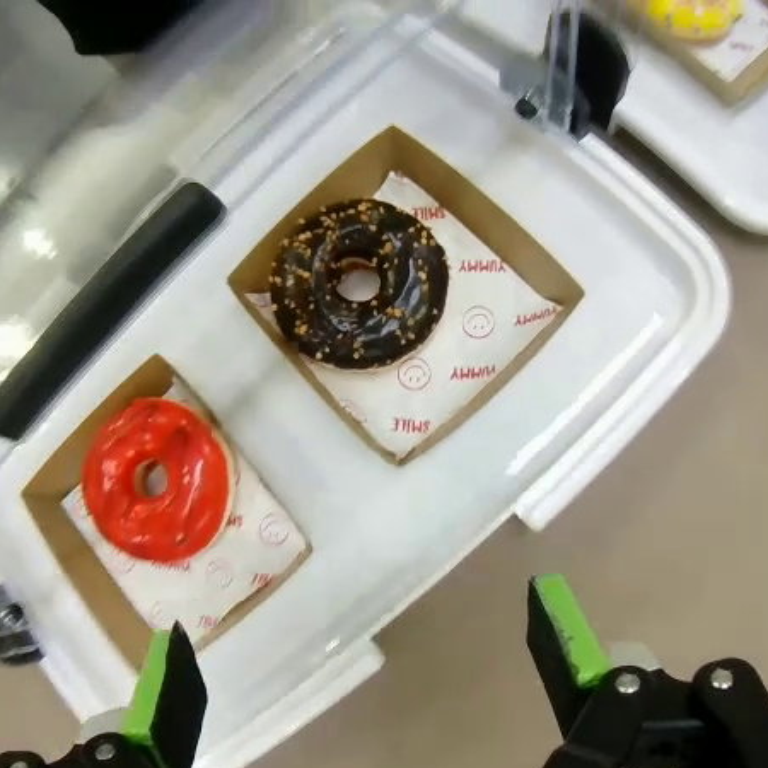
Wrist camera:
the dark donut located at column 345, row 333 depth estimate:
12 in.
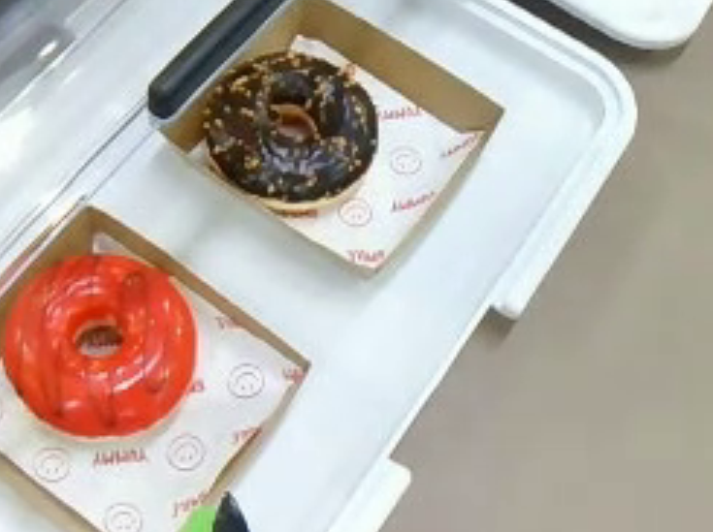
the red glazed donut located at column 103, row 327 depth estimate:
19 in.
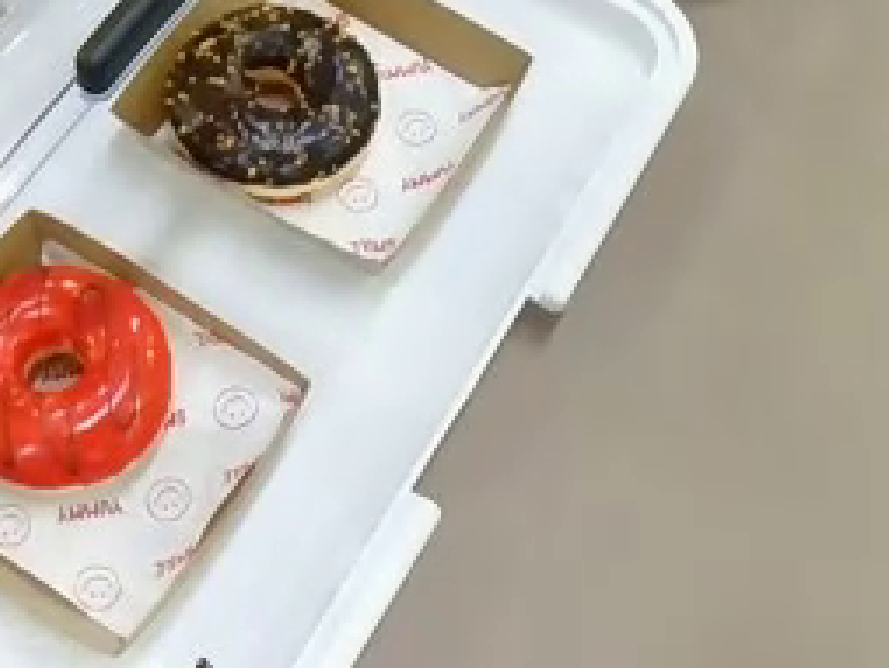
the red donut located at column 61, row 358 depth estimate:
19 in.
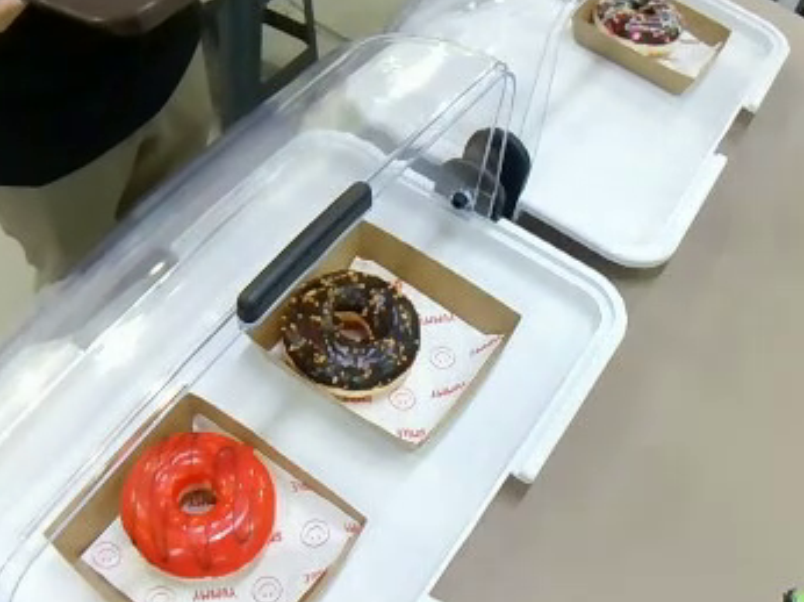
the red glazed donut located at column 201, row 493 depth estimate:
19 in.
